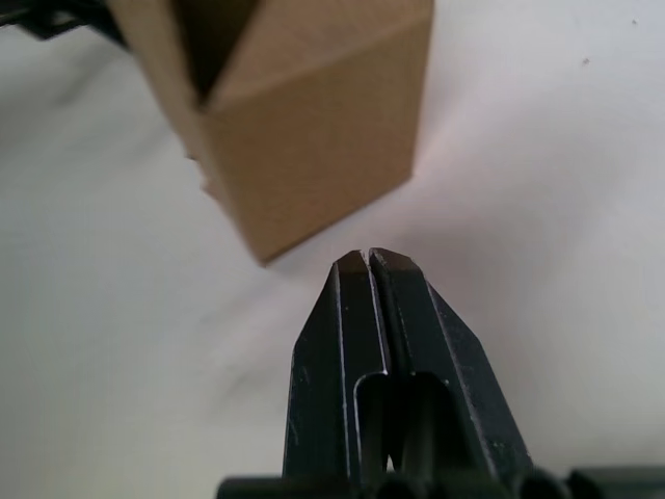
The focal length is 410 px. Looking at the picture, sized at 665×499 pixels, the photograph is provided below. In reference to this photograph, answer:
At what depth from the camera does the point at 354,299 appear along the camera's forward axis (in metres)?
0.072

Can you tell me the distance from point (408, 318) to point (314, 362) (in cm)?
1.7

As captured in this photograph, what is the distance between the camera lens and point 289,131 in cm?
10.2

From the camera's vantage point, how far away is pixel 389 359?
0.207 ft

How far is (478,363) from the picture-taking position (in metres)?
0.063

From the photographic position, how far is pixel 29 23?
0.609ft

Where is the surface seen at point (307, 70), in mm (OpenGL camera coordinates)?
(-6, 40, -92)

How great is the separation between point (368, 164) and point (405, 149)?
15mm

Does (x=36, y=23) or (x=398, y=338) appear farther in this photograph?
(x=36, y=23)

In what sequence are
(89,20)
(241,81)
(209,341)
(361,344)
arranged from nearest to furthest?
1. (361,344)
2. (241,81)
3. (209,341)
4. (89,20)

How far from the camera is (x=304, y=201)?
12.6cm

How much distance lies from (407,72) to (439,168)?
47mm

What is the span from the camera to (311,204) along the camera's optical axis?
129 mm

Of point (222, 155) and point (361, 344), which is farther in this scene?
point (222, 155)

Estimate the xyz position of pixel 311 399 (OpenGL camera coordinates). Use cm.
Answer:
(-0.3, -2.2, -5.8)

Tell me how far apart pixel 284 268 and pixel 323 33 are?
0.242ft

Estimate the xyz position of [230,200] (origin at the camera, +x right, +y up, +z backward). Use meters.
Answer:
(-0.029, 0.013, -0.112)

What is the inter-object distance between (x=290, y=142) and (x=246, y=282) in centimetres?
5.2

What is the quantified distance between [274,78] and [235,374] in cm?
7.9

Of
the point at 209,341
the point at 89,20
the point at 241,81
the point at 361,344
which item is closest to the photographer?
the point at 361,344

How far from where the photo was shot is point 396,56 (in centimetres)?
10.3

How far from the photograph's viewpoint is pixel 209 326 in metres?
0.127

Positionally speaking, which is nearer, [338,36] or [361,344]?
[361,344]
